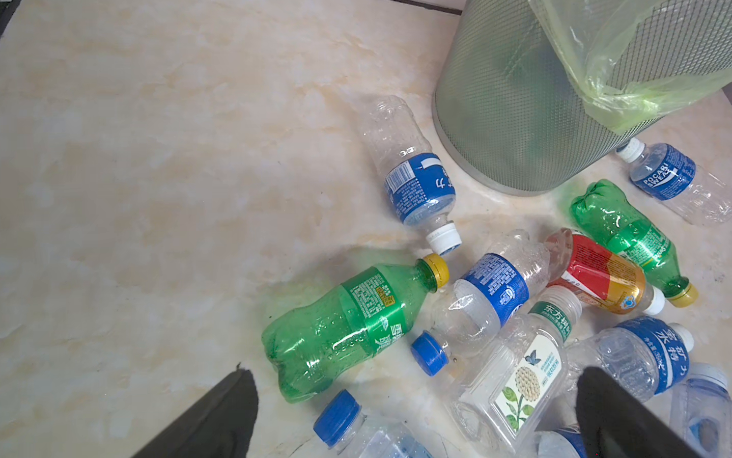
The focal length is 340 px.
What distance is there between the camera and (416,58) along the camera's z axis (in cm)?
45.5

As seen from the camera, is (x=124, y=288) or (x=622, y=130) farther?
(x=124, y=288)

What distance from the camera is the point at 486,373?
276 mm

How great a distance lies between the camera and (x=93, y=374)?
289 mm

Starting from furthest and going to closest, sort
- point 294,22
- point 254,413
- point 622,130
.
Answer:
point 294,22 > point 622,130 > point 254,413

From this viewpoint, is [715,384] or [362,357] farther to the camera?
[715,384]

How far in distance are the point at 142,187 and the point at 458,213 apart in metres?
0.311

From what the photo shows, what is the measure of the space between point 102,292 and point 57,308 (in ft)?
0.088

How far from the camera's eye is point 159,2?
41.4cm

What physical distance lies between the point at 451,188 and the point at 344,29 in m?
0.274

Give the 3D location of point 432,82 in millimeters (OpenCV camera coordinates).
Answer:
(94, -188, 445)

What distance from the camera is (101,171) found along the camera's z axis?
338 millimetres

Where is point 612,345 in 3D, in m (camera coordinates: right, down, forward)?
(0.230, 0.101, 0.297)

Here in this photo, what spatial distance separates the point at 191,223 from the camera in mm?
335

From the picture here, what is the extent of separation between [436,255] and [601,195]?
22.5cm

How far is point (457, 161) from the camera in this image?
15.80 inches

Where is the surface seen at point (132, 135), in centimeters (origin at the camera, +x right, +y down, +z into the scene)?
(-21.8, -8.6, 35.4)

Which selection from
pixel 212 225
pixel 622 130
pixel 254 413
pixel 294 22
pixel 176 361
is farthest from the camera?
pixel 294 22

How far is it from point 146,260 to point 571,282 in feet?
1.284

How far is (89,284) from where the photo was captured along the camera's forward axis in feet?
1.008

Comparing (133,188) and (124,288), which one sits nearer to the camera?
(124,288)

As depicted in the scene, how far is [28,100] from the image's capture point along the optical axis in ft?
1.150

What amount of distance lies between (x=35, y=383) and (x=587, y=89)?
435 mm
